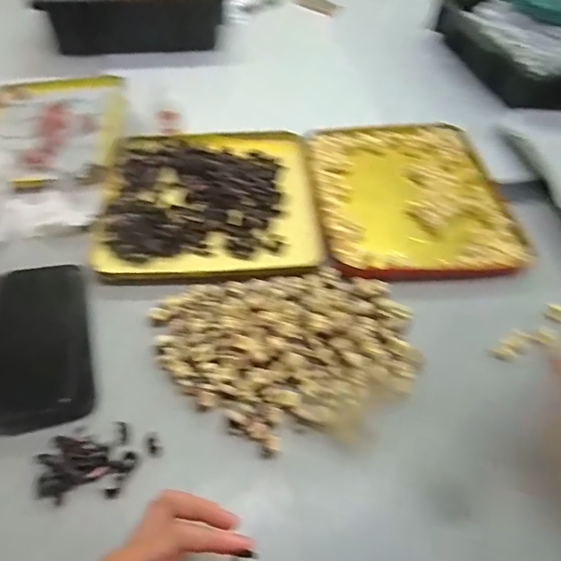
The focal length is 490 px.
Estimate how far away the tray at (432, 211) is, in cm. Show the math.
Edge pixels: (322, 226), (521, 228)
Real size ≈ 22.9 cm
Apparent size = √((521 − 322)² + (228 − 226)²) = 199 px
Distance = focal length × real size ÷ apparent size = 490 × 22.9 ÷ 199 = 56.4 cm
